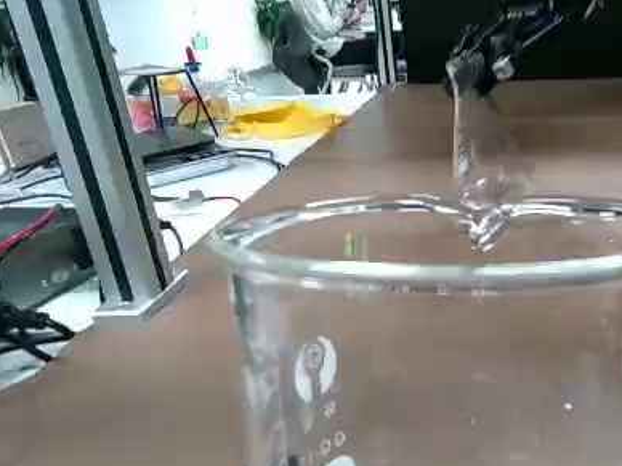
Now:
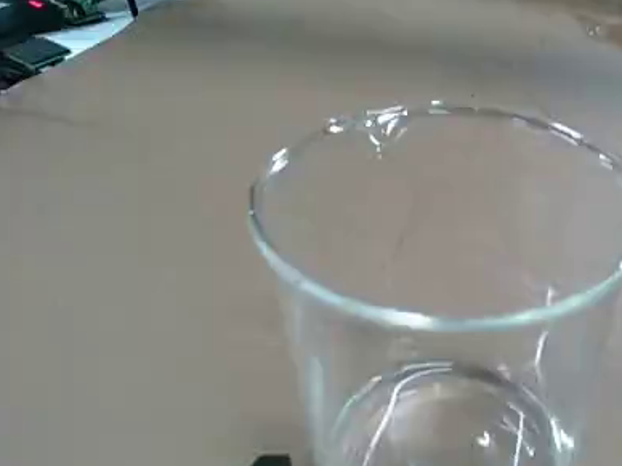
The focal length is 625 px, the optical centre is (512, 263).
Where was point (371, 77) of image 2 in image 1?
out of view
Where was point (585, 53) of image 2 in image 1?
hidden
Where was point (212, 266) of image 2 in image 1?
out of view
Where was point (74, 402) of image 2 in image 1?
out of view
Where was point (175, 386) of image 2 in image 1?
out of view
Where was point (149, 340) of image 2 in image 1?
out of view
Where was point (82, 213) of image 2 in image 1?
out of view
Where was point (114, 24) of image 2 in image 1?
out of view
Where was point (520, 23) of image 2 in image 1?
hidden
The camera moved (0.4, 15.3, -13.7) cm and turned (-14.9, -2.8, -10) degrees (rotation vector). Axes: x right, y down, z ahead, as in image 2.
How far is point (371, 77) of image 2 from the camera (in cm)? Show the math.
Same point in image 1: out of view, so can't triangulate
Estimated depth ≈ 47.2 cm
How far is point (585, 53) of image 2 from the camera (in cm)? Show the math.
Same point in image 1: hidden, so can't triangulate
Estimated depth ≈ 55.0 cm
